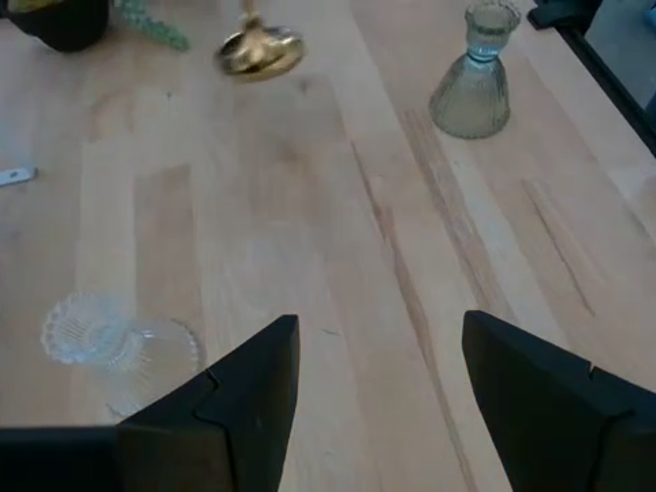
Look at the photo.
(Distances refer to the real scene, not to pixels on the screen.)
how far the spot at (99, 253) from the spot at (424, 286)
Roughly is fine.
~25 centimetres
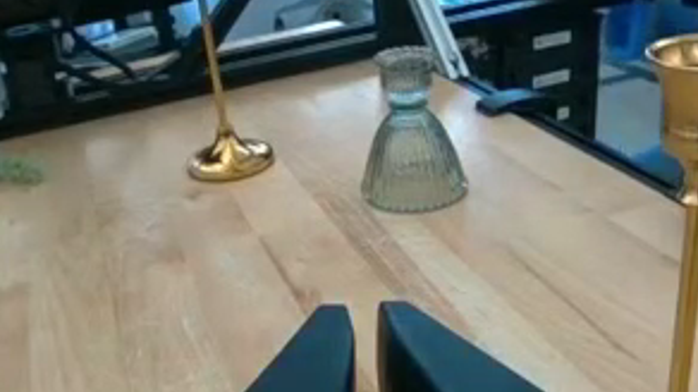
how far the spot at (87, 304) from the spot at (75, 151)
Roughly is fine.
~26 centimetres
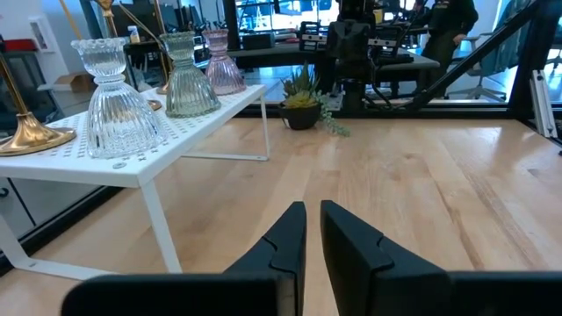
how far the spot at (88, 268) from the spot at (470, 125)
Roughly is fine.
~73 centimetres
